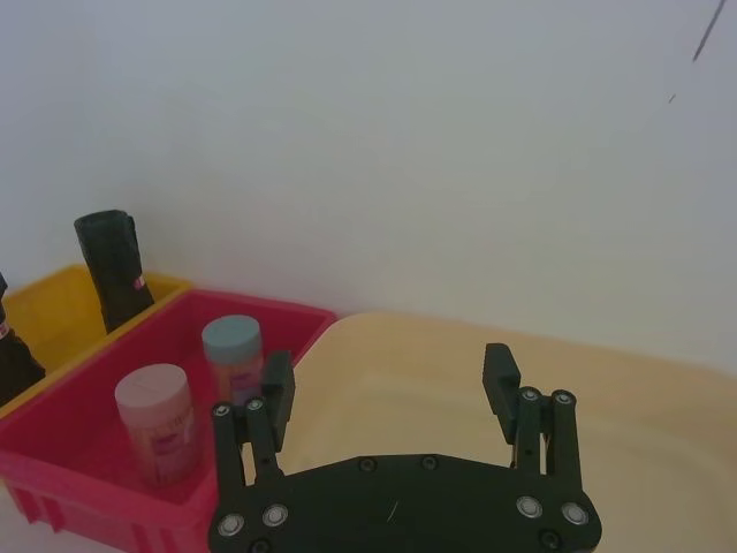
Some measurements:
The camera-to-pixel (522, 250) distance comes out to 38.3 cm.
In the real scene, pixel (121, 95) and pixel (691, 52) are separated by 48.4 cm, point to point.
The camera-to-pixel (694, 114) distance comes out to 29.9 cm.
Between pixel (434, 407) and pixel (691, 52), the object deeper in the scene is pixel (434, 407).
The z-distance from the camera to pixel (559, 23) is 30.4 cm.
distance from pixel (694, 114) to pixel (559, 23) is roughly 10.9 cm
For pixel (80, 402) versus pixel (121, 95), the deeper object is pixel (121, 95).
